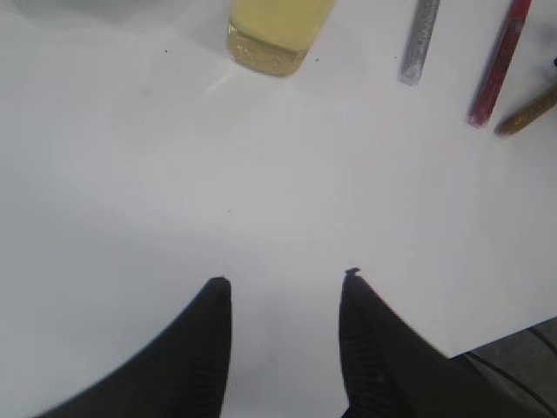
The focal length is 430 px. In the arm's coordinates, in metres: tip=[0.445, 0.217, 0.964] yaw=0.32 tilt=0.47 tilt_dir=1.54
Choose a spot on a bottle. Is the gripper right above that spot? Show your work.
Bottle: at (271, 32)
Going straight down, the gripper lands at: (236, 258)
Offset right in the picture ≈ 0.016 m
Offset up in the picture ≈ 0.147 m
Picture right, in the arm's axes = (cos(yaw), sin(yaw)) = (cos(0.32), sin(0.32)) = (0.949, 0.315)
Picture up, in the arm's axes = (-sin(yaw), cos(yaw)) = (-0.315, 0.949)
Move = offset right × picture right + offset up × picture up = 0.016 × (0.949, 0.315) + 0.147 × (-0.315, 0.949) = (-0.031, 0.145) m
Goal = tip + move = (0.445, 0.217) + (-0.031, 0.145) = (0.414, 0.362) m
Distance to move = √((-0.031)² + 0.145²) = 0.148 m
Lined up (within 0.02 m)? 0.148 ≥ 0.02, so no
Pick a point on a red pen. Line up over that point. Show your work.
Red pen: at (492, 84)
Going straight down, the gripper lands at: (236, 258)
Offset right in the picture ≈ 0.207 m
Offset up in the picture ≈ 0.141 m
Picture right, in the arm's axes = (cos(yaw), sin(yaw)) = (cos(0.32), sin(0.32)) = (0.949, 0.315)
Picture up, in the arm's axes = (-sin(yaw), cos(yaw)) = (-0.315, 0.949)
Move = offset right × picture right + offset up × picture up = 0.207 × (0.949, 0.315) + 0.141 × (-0.315, 0.949) = (0.152, 0.199) m
Goal = tip + move = (0.445, 0.217) + (0.152, 0.199) = (0.597, 0.416) m
Distance to move = √(0.152² + 0.199²) = 0.250 m
Lined up before moving (within 0.02 m)? 0.250 ≥ 0.02, so no
